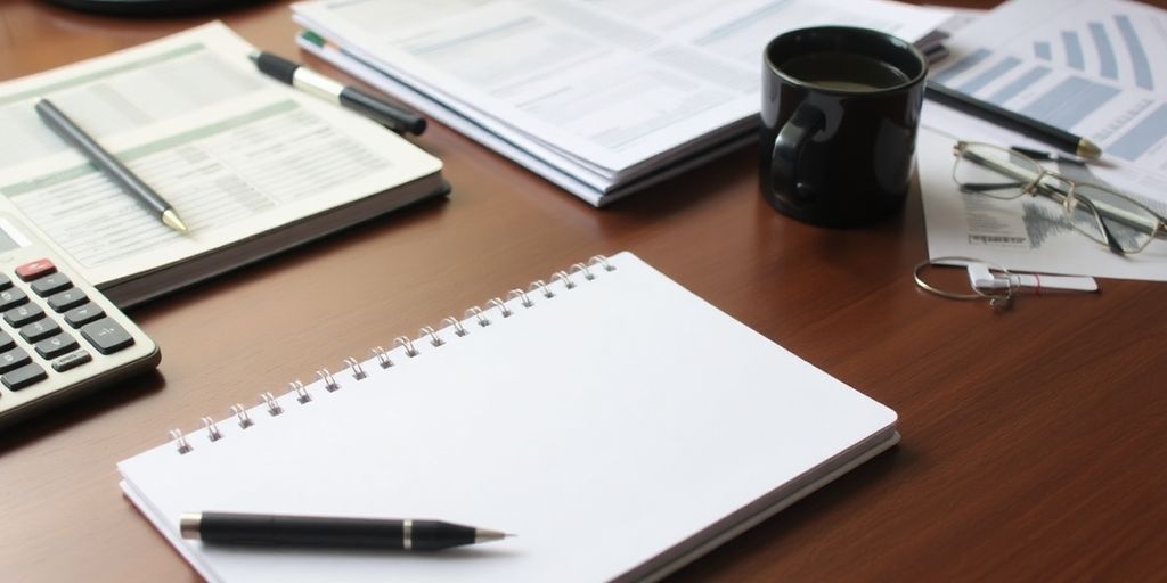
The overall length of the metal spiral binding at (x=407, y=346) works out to 0.21 meters.
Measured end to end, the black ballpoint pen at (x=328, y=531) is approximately 0.13 meters.
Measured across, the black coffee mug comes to 0.08 meters.
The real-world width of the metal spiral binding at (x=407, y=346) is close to 0.01 meters.
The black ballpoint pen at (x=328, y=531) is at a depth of 0.72 meters.
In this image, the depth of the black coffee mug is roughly 0.90 meters.
